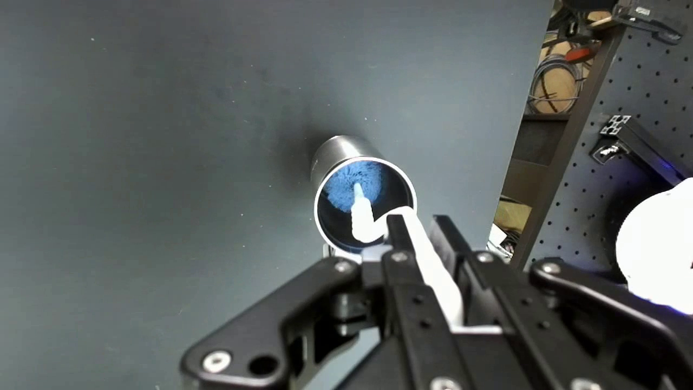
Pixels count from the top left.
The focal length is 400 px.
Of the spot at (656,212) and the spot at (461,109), the spot at (461,109) is lower.
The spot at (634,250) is 4.0cm above the table.
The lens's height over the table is 53.8cm.
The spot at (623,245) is 3.8cm above the table.
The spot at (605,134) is 1.6cm above the table.
